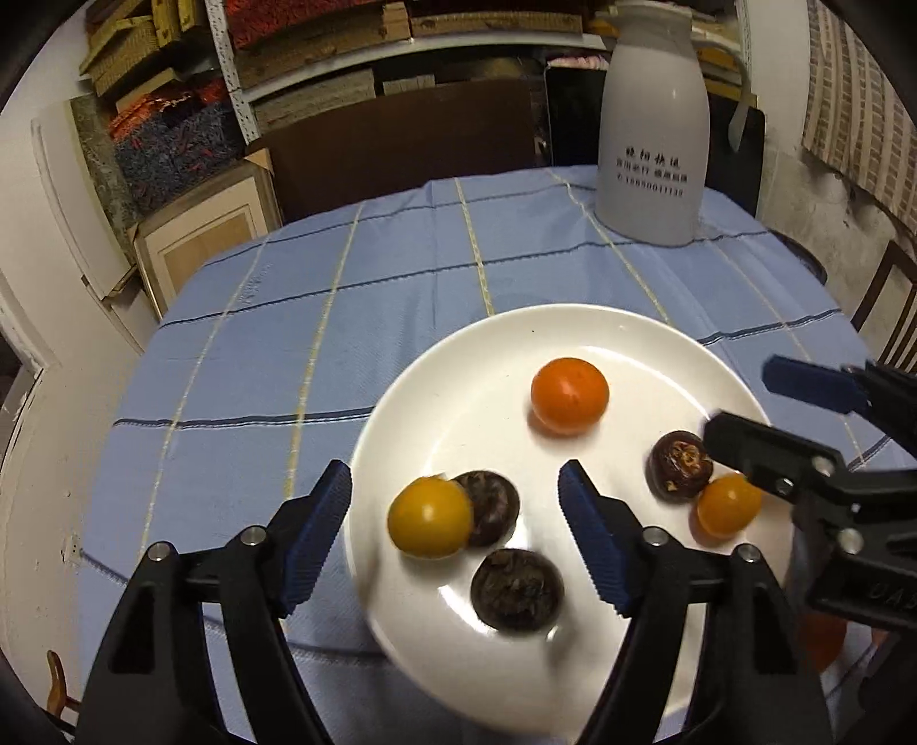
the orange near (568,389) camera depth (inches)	7.1
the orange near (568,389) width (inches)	1.7
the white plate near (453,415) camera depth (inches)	8.6
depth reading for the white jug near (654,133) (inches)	9.9
